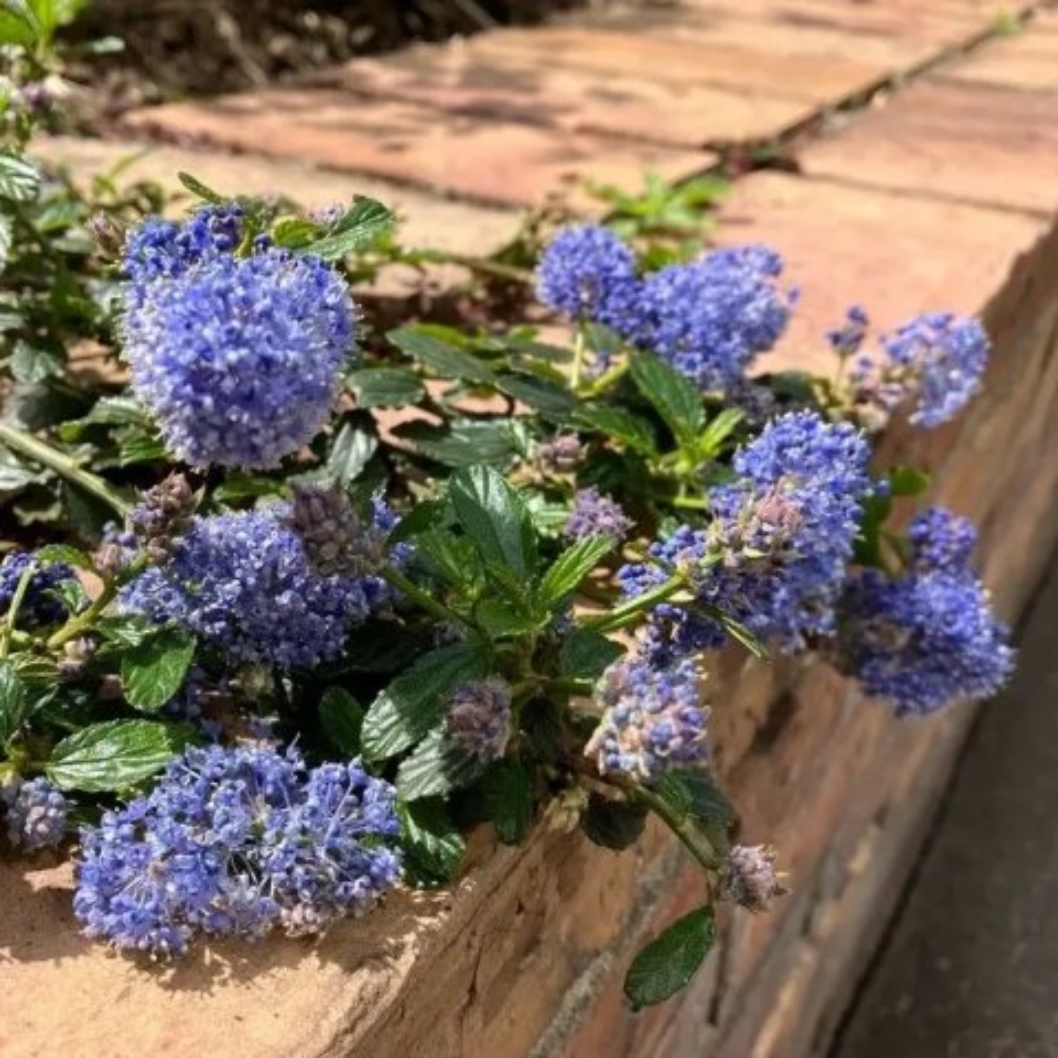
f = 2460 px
grip width for the green leaf at 113,754 - 12 millimeters.
the flower head at 236,851 maximum length - 54 millimeters.
range to the green leaf at 113,754 - 422 millimeters.
the brick at 415,142 longest visible dimension - 190 millimeters.
